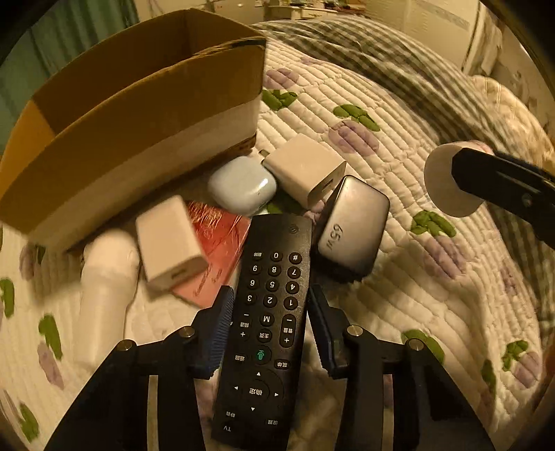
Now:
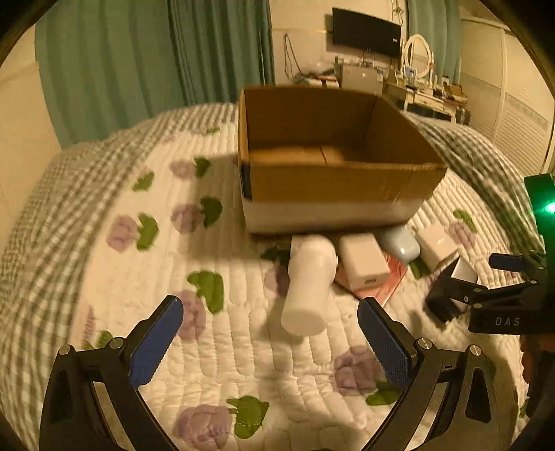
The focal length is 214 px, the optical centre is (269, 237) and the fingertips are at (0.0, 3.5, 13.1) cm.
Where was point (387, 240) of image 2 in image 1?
[213, 190]
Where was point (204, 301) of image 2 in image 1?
[51, 350]
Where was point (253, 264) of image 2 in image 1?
[73, 289]
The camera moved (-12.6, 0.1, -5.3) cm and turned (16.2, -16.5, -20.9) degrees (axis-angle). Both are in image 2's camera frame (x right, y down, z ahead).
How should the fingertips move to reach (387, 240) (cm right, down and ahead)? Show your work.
Same point in image 1: (213, 190)
Lens distortion: too large to triangulate
Depth by eye ≈ 22.2 cm
Right of the camera ≈ 13.8 cm
Down from the camera ≈ 0.4 cm
From the fingertips = (right, down, depth) - fingertips = (13.8, 0.4, 22.2) - (0.0, 3.5, 13.1) = (13.8, -3.1, 9.1) cm
If I closed now, would that point be between the fingertips? no
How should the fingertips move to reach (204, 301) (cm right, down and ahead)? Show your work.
Same point in image 1: (51, 350)
Lens distortion: too large to triangulate
Depth by eye ≈ 17.3 cm
Right of the camera ≈ -5.7 cm
Down from the camera ≈ 5.6 cm
From the fingertips = (right, down, depth) - fingertips = (-5.7, 5.6, 17.3) - (0.0, 3.5, 13.1) = (-5.7, 2.1, 4.2) cm
If I closed now, would that point be between the fingertips? no
